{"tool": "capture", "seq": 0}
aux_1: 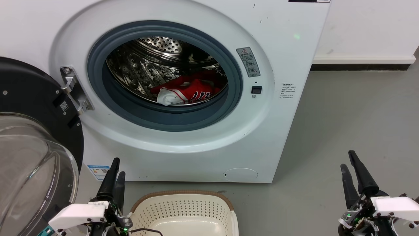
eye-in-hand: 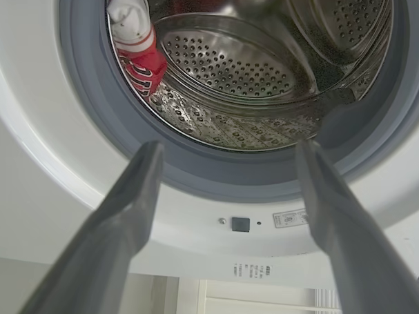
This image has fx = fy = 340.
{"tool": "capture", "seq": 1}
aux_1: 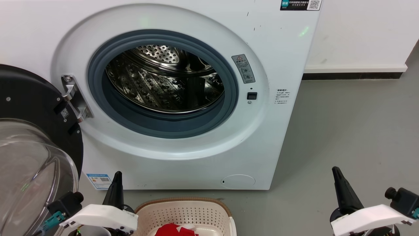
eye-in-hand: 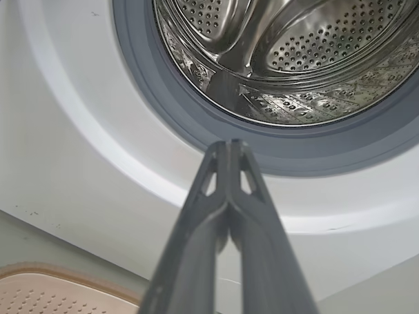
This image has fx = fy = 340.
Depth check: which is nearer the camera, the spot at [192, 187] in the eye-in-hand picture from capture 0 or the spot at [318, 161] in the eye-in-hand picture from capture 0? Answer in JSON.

{"result": "spot at [318, 161] in the eye-in-hand picture from capture 0"}

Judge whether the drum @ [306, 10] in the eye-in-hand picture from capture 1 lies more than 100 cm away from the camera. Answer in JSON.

{"result": false}

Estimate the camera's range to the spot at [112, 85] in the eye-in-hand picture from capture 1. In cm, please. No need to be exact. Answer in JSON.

{"result_cm": 37}

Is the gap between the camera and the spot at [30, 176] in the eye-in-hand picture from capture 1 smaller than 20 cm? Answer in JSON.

{"result": false}

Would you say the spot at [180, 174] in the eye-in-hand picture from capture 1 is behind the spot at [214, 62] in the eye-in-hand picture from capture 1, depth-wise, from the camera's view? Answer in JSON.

{"result": false}

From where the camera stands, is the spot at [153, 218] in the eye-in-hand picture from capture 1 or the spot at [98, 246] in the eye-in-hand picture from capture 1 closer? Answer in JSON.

{"result": "spot at [153, 218] in the eye-in-hand picture from capture 1"}

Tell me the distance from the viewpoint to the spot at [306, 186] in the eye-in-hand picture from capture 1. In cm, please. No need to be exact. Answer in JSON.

{"result_cm": 41}

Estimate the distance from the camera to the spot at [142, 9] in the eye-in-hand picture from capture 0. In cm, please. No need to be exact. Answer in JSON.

{"result_cm": 39}

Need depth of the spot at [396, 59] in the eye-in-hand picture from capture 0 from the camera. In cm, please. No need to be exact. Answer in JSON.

{"result_cm": 29}

